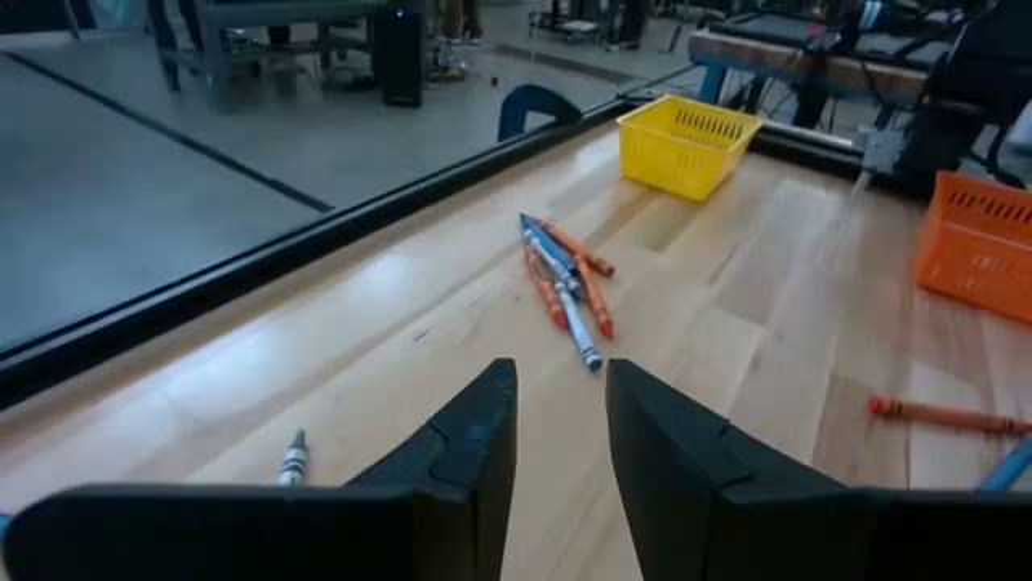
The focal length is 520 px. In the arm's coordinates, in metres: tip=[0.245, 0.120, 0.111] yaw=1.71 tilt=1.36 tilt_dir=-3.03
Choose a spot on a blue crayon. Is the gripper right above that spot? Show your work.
Blue crayon: at (553, 249)
Spot straight below the gripper: below the picture
Error right in the picture: about 0.025 m
Error up in the picture: about 0.266 m
Picture right, in the arm's axes = (cos(yaw), sin(yaw)) = (cos(1.71), sin(1.71)) = (-0.139, 0.990)
Picture up, in the arm's axes = (-sin(yaw), cos(yaw)) = (-0.990, -0.139)
Move = error right * picture right + error up * picture up = 0.025 * (-0.139, 0.990) + 0.266 * (-0.990, -0.139) = (-0.267, -0.012) m
Target = tip + move = (0.245, 0.120) + (-0.267, -0.012) = (-0.022, 0.108) m
Length of the move = sqrt((-0.267)^2 + (-0.012)^2) = 0.267 m
Lined up (within 0.02 m)? 0.267 >= 0.02, so no
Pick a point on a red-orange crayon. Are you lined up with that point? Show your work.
Red-orange crayon: at (894, 409)
Spot straight below the gripper: below the picture
Error right in the picture: about 0.211 m
Error up in the picture: about 0.128 m
Picture right, in the arm's axes = (cos(yaw), sin(yaw)) = (cos(1.71), sin(1.71)) = (-0.139, 0.990)
Picture up, in the arm's axes = (-sin(yaw), cos(yaw)) = (-0.990, -0.139)
Move = error right * picture right + error up * picture up = 0.211 * (-0.139, 0.990) + 0.128 * (-0.990, -0.139) = (-0.156, 0.191) m
Target = tip + move = (0.245, 0.120) + (-0.156, 0.191) = (0.089, 0.311) m
Length of the move = sqrt((-0.156)^2 + 0.191^2) = 0.247 m
Lined up (within 0.02 m)? 0.247 >= 0.02, so no
